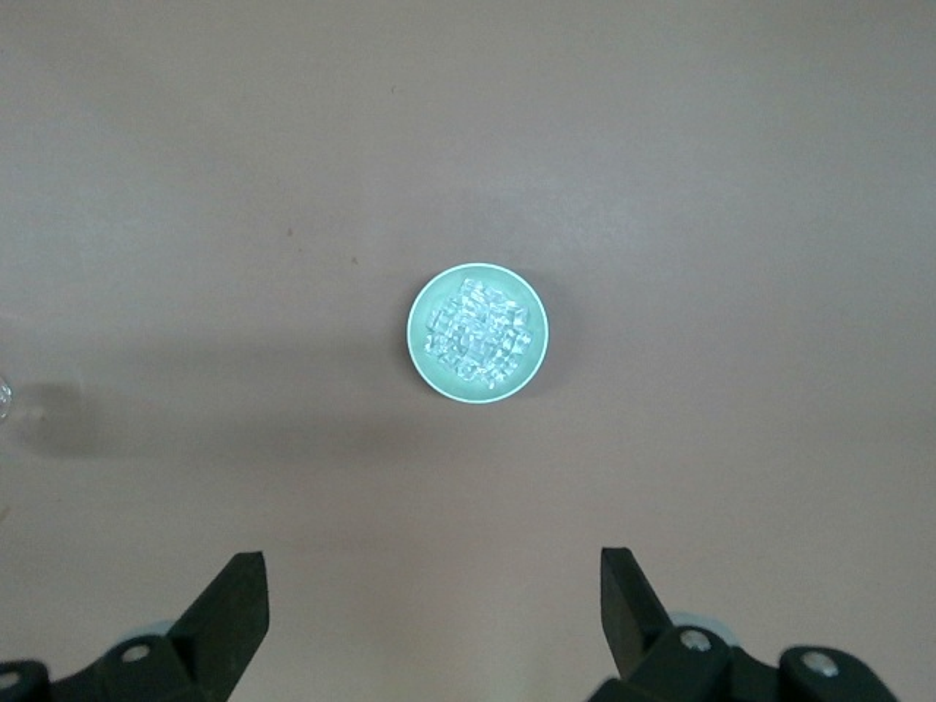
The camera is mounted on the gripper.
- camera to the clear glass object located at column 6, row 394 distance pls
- 598 mm.
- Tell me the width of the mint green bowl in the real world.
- 136 mm.
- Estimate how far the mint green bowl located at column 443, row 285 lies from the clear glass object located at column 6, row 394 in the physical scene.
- 484 mm.
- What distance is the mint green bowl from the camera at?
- 552 mm.
